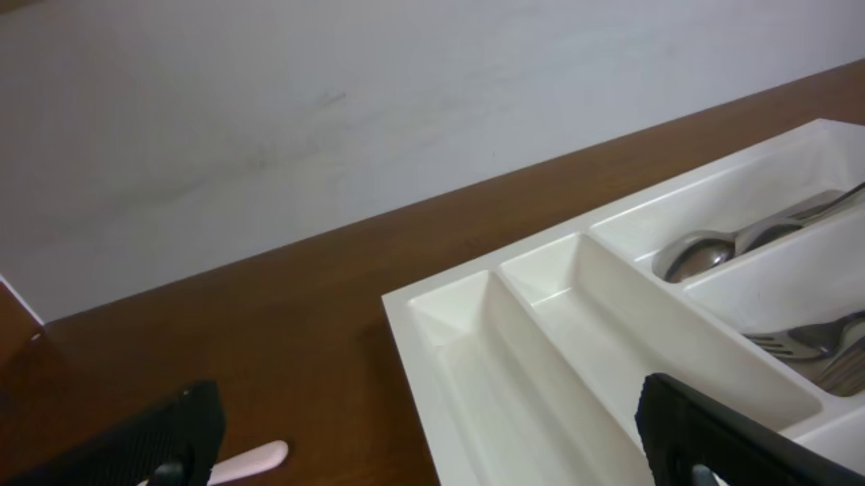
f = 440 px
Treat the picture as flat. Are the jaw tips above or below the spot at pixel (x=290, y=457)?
above
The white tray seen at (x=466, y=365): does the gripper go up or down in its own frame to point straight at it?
down
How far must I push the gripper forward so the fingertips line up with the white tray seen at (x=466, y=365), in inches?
7.4 in
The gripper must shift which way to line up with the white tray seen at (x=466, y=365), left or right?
right
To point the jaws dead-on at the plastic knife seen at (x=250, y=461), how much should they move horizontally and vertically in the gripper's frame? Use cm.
13.0 cm left, 20.2 cm down
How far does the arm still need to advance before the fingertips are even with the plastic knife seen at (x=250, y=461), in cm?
13.8 cm
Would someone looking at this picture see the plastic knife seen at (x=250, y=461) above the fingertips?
no
